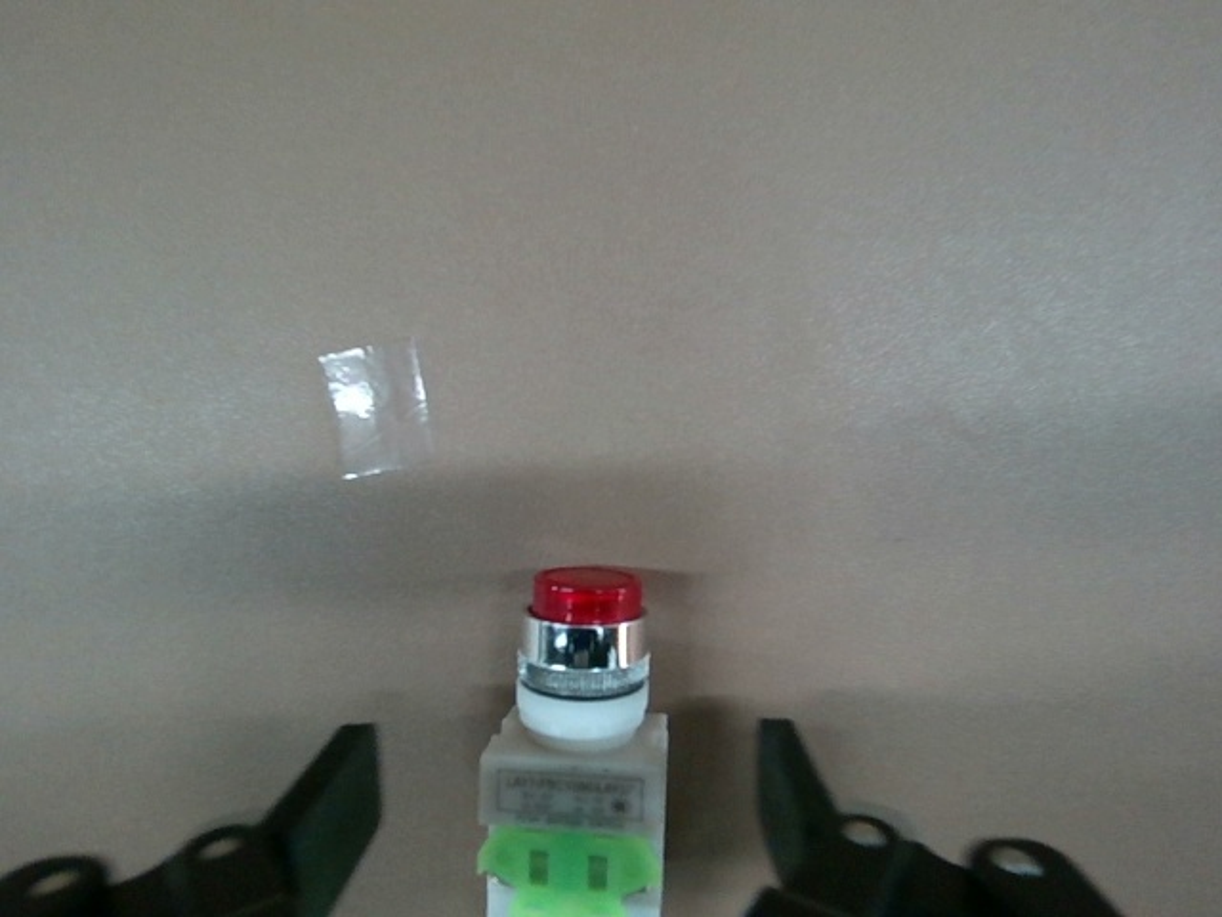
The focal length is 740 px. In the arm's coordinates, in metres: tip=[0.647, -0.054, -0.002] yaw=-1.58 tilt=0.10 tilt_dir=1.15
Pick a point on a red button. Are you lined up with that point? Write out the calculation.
Red button: at (575, 755)
Where the gripper would land: (570, 746)
Offset right in the picture ≈ 0.004 m
Offset up in the picture ≈ 0.005 m
Picture right, in the arm's axes = (cos(yaw), sin(yaw)) = (cos(-1.58), sin(-1.58)) = (-0.009, -1.000)
Picture up, in the arm's axes = (-sin(yaw), cos(yaw)) = (1.000, -0.009)
Move = offset right × picture right + offset up × picture up = 0.004 × (-0.009, -1.000) + 0.005 × (1.000, -0.009) = (0.005, -0.004) m
New position = tip + move = (0.647, -0.054) + (0.005, -0.004) = (0.652, -0.058) m
Distance to move = √(0.005² + (-0.004)²) = 0.006 m
Lined up (within 0.02 m)? 0.006 < 0.02, so yes
